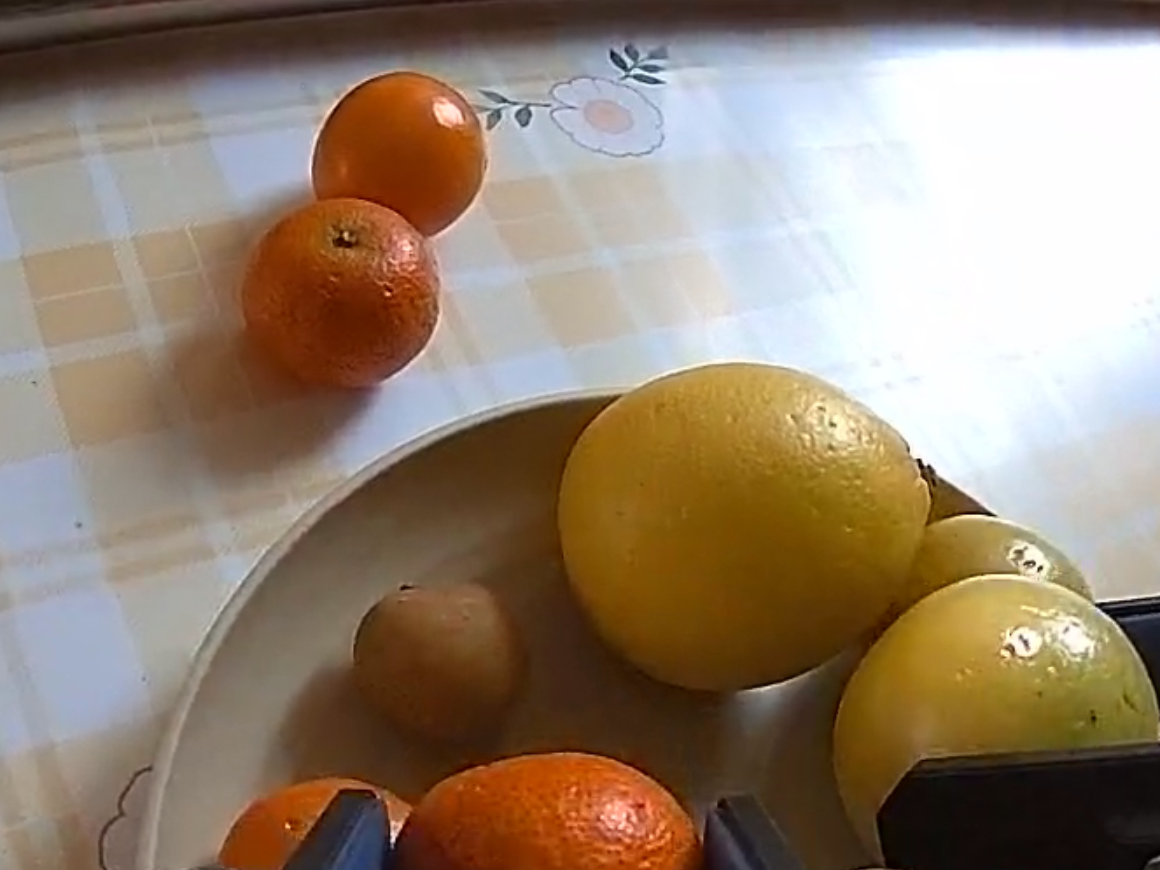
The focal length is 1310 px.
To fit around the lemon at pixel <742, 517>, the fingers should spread sixty millimetres.
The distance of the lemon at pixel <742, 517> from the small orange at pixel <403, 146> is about one hundred eleven millimetres.
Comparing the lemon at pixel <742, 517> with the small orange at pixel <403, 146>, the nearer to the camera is the lemon.
